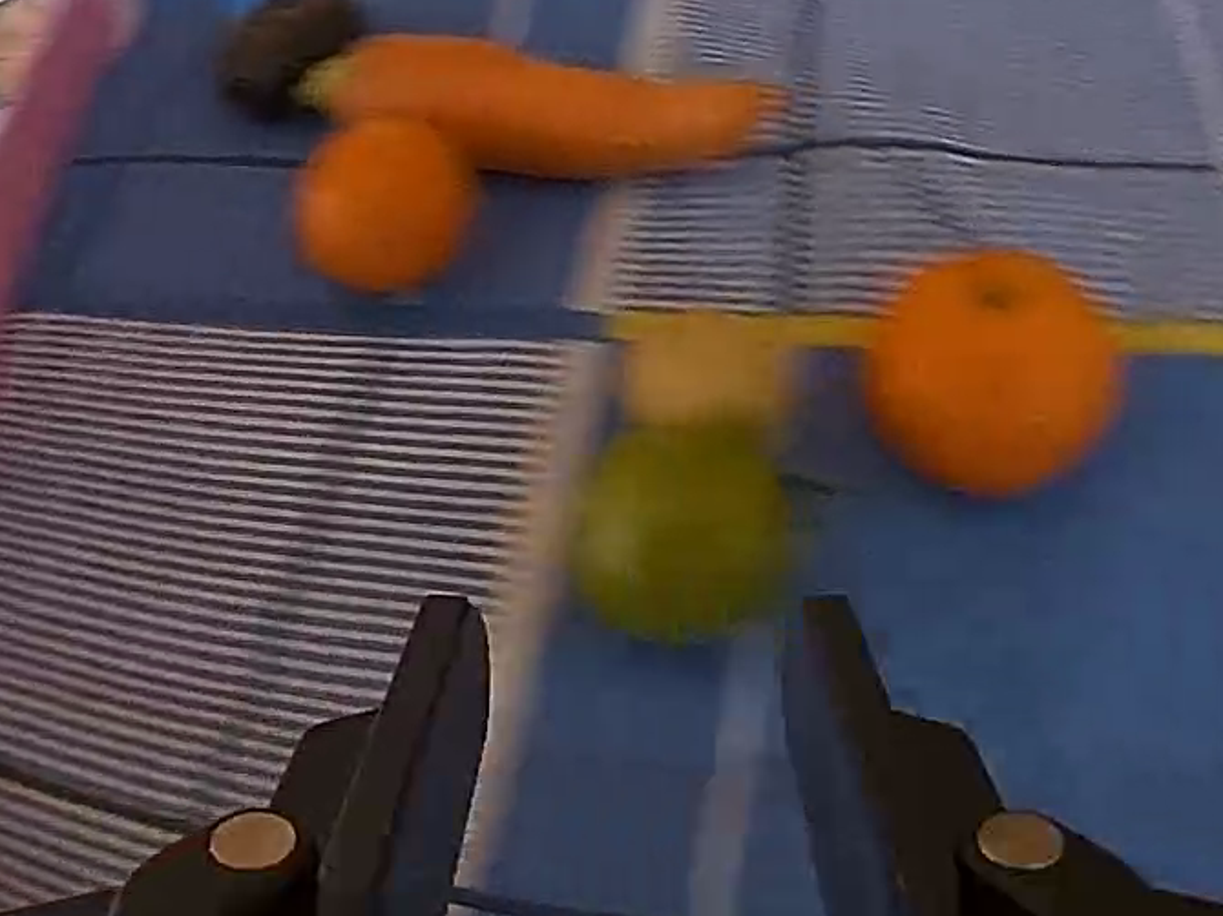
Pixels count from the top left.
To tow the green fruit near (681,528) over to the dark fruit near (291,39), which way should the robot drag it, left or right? left
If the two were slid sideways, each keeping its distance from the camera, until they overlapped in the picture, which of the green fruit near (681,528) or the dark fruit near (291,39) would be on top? the green fruit
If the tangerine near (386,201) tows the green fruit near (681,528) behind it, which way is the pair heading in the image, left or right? left
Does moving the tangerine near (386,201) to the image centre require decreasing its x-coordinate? no
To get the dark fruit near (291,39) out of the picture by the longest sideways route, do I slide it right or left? right
